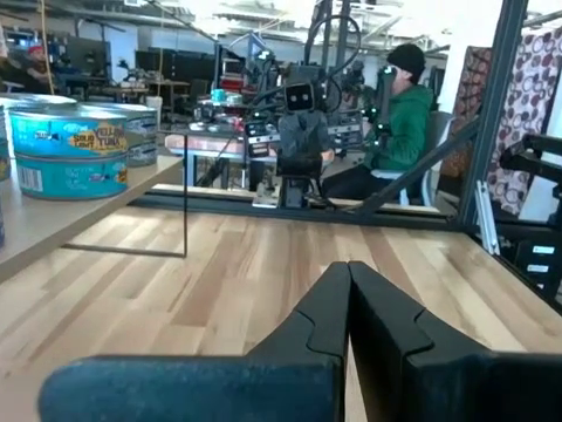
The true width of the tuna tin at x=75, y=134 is 36 mm.
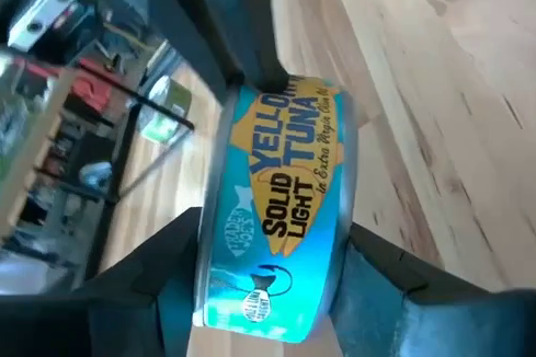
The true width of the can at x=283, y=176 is 34 mm.
